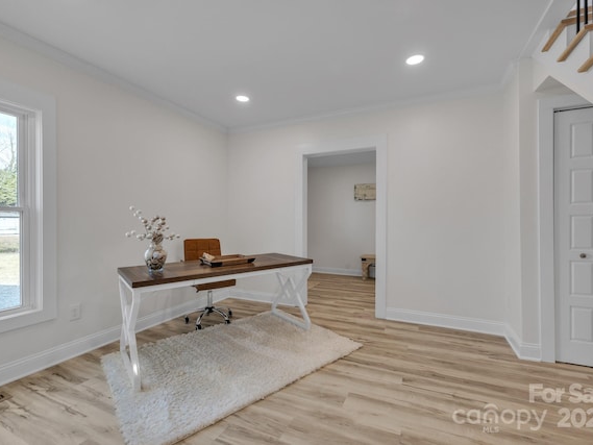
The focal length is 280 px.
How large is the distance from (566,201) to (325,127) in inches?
100

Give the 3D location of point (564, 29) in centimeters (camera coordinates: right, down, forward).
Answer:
(178, -128, 182)

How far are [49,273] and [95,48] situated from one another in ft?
6.06

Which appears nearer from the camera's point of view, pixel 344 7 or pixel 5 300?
pixel 344 7

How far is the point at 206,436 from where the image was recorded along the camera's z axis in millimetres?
1524

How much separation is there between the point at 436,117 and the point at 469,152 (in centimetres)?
53

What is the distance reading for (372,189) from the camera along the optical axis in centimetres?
600

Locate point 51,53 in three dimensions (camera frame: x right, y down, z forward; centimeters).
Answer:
(-197, -136, 230)

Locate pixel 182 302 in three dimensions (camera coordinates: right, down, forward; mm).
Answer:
(-1410, 999, 3521)

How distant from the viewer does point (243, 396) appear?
1.83 metres

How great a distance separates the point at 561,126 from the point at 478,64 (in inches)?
33.6

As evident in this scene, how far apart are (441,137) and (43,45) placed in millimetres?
3686

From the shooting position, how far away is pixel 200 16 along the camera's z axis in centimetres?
193

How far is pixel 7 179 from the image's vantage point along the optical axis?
7.11ft

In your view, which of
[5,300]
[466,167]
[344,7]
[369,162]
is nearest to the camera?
[344,7]

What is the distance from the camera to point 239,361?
7.51ft

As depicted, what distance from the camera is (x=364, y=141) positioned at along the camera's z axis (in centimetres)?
340

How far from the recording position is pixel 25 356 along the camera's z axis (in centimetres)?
215

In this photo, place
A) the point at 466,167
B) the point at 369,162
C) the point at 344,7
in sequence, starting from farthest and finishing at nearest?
the point at 369,162, the point at 466,167, the point at 344,7

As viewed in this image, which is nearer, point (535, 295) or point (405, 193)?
point (535, 295)

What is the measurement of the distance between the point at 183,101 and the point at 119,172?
1125 mm

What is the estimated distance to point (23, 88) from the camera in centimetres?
215

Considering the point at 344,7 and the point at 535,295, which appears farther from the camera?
the point at 535,295
